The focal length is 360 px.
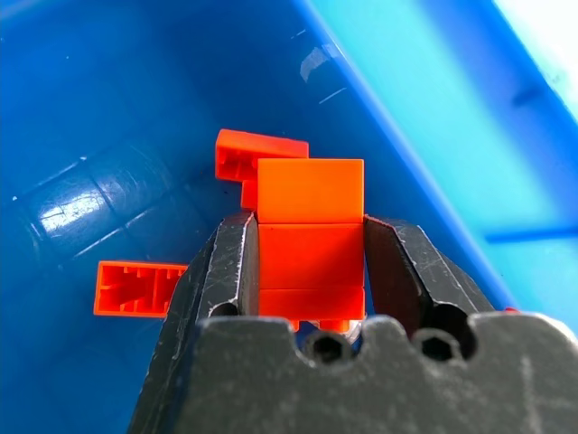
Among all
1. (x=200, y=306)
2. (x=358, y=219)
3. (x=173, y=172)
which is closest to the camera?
(x=200, y=306)

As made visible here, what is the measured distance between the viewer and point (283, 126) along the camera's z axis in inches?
5.12

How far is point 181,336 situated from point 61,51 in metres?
0.123

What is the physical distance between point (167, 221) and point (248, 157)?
0.122ft

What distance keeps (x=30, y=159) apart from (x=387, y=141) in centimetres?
12.6

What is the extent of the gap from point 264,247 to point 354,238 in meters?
0.026

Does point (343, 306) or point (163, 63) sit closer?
point (343, 306)

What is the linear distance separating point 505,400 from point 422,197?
84 millimetres

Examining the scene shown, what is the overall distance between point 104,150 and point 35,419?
9.1 cm

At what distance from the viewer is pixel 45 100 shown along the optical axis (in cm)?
12.7

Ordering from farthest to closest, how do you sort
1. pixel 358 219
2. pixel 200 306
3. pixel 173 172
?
pixel 173 172
pixel 358 219
pixel 200 306

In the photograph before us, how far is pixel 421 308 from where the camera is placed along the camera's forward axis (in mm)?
66

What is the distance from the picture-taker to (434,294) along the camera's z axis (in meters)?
0.065

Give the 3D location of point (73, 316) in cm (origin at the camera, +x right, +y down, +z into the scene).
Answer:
(-7.0, 3.3, 11.8)

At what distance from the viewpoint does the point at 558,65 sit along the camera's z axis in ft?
0.479

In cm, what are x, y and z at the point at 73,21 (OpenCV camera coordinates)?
(-7.8, -7.2, 13.0)

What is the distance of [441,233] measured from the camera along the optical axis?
12.1cm

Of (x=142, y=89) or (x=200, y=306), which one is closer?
(x=200, y=306)

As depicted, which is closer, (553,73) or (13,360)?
(13,360)

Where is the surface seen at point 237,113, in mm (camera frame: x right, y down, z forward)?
(-17, -38, 132)

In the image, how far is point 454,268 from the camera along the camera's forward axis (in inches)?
2.81

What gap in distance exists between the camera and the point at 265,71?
13.5 centimetres

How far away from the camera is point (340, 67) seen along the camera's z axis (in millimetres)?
131
